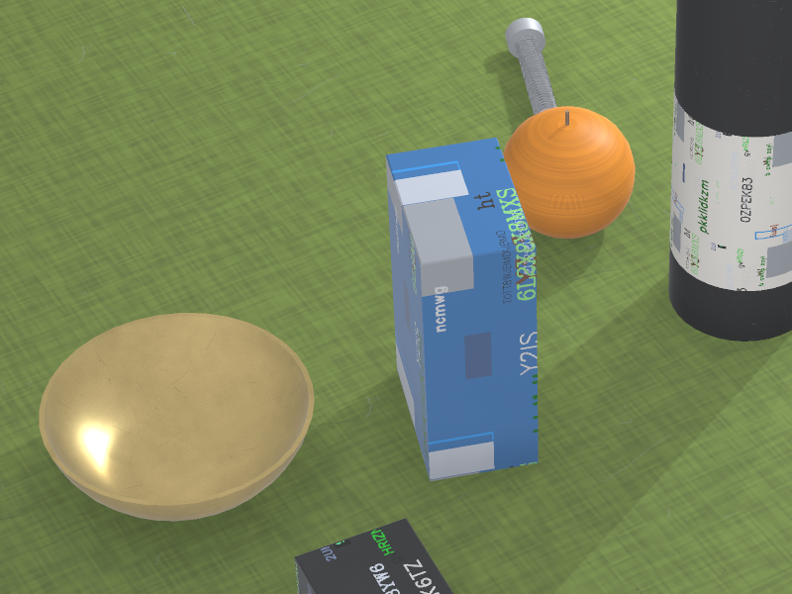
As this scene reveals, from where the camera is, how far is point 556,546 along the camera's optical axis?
1.669 meters

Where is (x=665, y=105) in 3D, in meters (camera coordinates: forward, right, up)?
(1.952, 0.174, 0.123)

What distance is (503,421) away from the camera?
1.689 m

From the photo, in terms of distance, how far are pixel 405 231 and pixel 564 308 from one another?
204 millimetres

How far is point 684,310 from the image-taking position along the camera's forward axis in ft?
5.888

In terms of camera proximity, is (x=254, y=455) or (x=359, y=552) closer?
(x=359, y=552)

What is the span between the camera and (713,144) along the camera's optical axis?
169.4cm

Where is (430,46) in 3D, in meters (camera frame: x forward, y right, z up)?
(2.009, 0.023, 0.166)

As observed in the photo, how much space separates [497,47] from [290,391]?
1.241 ft

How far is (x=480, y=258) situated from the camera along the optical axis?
1.605 metres

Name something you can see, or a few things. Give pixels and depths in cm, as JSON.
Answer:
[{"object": "bolt", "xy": [532, 61], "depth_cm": 196.0}, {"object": "box", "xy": [464, 307], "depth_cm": 162.6}]

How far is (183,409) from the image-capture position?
175.4 centimetres

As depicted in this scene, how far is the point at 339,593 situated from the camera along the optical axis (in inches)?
62.90

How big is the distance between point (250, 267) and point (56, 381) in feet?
0.597

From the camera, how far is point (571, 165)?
5.929 feet

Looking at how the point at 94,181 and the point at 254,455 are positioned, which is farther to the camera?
the point at 94,181

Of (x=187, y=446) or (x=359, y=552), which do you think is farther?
(x=187, y=446)

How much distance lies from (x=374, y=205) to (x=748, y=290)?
10.25 inches
